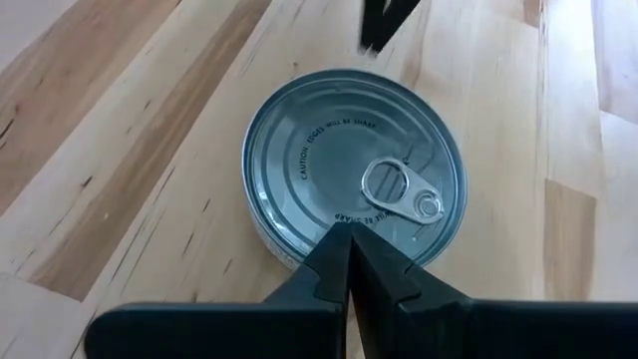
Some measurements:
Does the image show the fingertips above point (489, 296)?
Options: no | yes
yes
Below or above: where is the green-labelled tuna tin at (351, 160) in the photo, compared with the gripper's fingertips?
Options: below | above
above
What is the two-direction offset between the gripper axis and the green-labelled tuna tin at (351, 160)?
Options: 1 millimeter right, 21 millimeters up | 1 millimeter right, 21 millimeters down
1 millimeter right, 21 millimeters up
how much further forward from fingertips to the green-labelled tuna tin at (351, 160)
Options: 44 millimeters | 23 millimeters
23 millimeters
